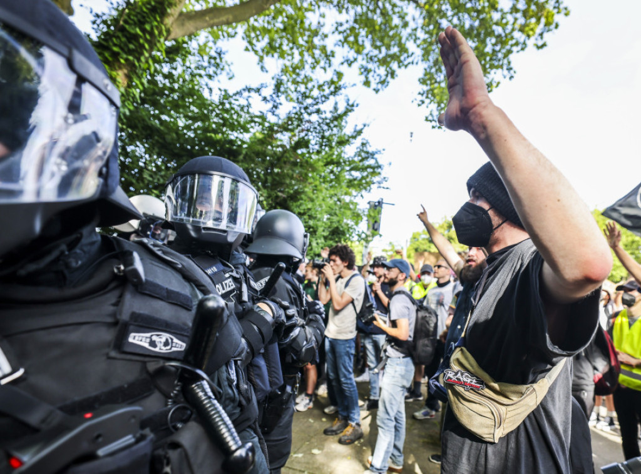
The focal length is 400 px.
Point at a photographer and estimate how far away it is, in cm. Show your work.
Position in the image: (342, 338)
Opposite edges: (340, 244), (345, 444)
Span in pixels = √((345 - 340)² + (444 - 244)²) = 200 px
Real span ≈ 148.0 cm
Depth = focal length · real span / span in pixels = 400 · 148.0 / 200 = 296.0 cm
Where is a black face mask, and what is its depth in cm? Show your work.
Position in the image: (474, 226)
Opposite edges: (460, 208), (487, 242)
Span in pixels = √((487 - 460)² + (242 - 208)²) = 43 px
Real span ≈ 14.2 cm
Depth = focal length · real span / span in pixels = 400 · 14.2 / 43 = 132.1 cm
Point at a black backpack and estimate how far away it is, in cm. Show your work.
Position in the image: (422, 332)
Opposite edges: (419, 301), (425, 364)
Span in pixels = √((425 - 419)² + (364 - 301)²) = 63 px
Real span ≈ 40.2 cm
Depth = focal length · real span / span in pixels = 400 · 40.2 / 63 = 255.2 cm
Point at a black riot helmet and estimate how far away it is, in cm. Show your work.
Position in the image: (211, 204)
Opposite edges: (193, 159), (230, 251)
Span in pixels = √((230 - 193)² + (251 - 159)²) = 99 px
Real span ≈ 36.1 cm
Depth = focal length · real span / span in pixels = 400 · 36.1 / 99 = 145.9 cm
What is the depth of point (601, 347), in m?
2.146
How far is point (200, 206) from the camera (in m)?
1.411
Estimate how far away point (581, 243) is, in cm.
74.4
